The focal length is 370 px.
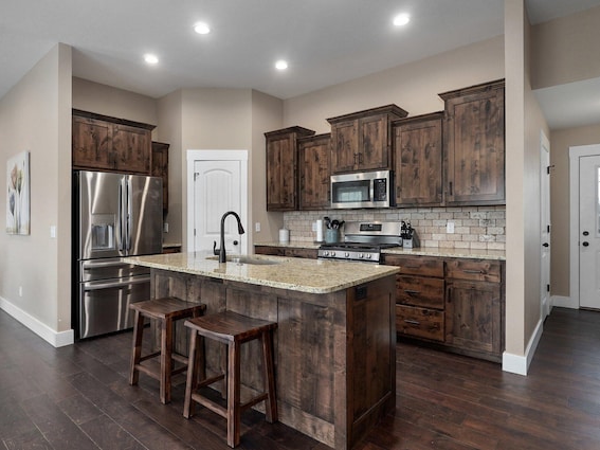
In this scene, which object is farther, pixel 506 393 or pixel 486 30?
pixel 486 30

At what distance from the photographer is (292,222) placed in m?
5.65

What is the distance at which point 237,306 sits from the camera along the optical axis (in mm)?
2501

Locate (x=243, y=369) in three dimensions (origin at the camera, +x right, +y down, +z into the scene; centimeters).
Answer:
(-38, 96, 247)

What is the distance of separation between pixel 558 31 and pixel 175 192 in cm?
461

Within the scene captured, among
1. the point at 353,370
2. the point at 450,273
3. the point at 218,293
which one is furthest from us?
the point at 450,273

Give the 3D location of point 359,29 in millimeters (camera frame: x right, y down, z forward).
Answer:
(569, -1897, 3631)

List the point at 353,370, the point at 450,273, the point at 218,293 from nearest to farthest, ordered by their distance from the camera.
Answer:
1. the point at 353,370
2. the point at 218,293
3. the point at 450,273

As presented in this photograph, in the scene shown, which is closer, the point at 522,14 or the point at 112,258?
the point at 522,14

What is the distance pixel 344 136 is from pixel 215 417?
3390 millimetres

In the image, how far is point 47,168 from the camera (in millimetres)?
3859

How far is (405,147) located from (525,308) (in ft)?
6.48

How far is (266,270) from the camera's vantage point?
2.39 metres

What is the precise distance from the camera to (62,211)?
370 cm

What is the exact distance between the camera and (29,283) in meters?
4.31

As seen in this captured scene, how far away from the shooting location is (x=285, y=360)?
225 centimetres

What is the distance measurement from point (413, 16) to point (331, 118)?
1628mm

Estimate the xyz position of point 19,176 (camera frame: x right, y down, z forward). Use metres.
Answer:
(-3.44, -0.60, 4.43)

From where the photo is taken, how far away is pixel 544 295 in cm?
452

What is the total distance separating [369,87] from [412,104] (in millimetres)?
668

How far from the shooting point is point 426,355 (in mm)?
3510

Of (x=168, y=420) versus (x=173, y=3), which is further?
(x=173, y=3)

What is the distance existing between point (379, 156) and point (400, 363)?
223cm
